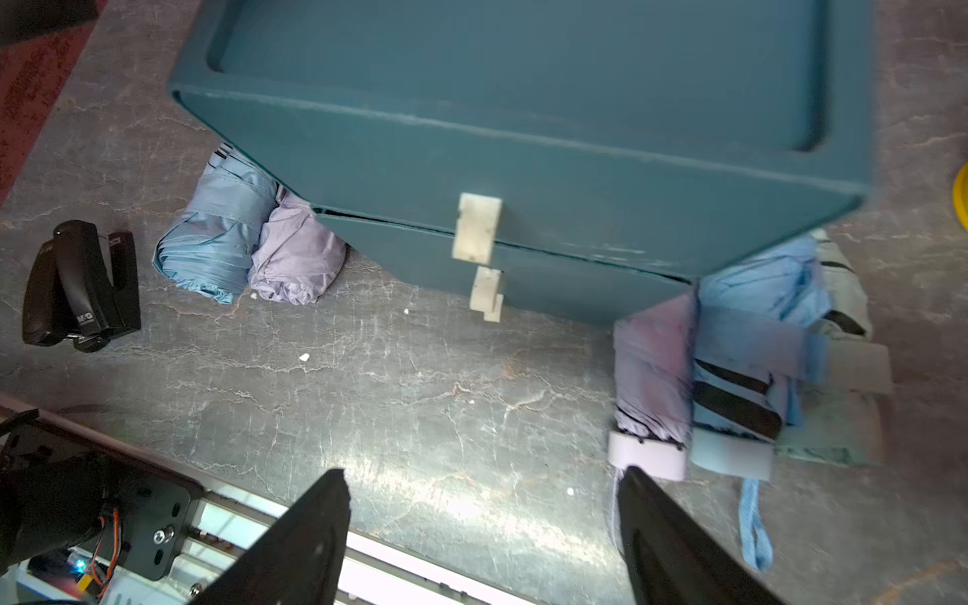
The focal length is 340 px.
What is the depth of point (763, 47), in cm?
8.5
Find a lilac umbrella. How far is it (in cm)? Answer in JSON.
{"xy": [652, 366], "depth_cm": 24.7}
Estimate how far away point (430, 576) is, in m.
0.268
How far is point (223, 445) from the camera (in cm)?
30.4
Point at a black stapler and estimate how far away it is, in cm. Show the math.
Position in the image: (78, 283)
Opposite edges: (77, 350), (93, 224)
Size in the image = sqrt((93 - 77)**2 + (350 - 224)**2) = 127 px
Physical size ~ 11.5 cm
Depth = focal length * physical size / size in the image = 340 * 11.5 / 127 = 30.8 cm
